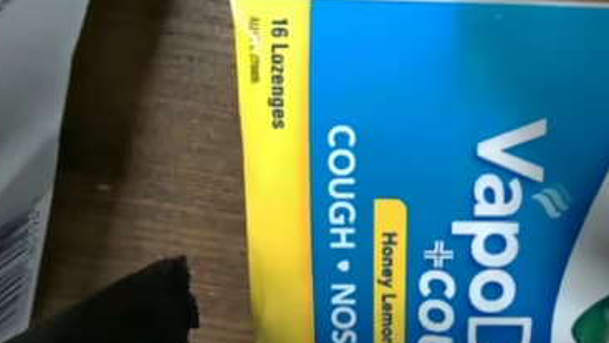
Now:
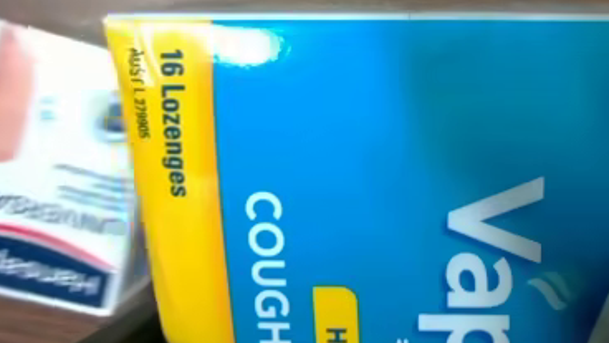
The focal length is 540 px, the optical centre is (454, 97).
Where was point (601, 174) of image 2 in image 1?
moved
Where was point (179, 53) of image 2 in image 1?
moved
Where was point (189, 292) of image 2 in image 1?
moved
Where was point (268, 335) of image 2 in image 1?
moved
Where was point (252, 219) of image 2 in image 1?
moved
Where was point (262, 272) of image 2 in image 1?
moved
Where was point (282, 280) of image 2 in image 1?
moved
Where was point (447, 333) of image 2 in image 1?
moved
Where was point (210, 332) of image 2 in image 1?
moved
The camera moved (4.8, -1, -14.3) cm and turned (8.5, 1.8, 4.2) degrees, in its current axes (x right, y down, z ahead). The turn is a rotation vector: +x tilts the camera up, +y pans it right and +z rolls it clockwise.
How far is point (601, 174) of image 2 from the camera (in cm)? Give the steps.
Match in image 1: it moved, so can't triangulate
Depth ≈ 6.5 cm
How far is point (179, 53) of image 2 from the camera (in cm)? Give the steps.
Match in image 1: it moved, so can't triangulate
Depth ≈ 5.9 cm
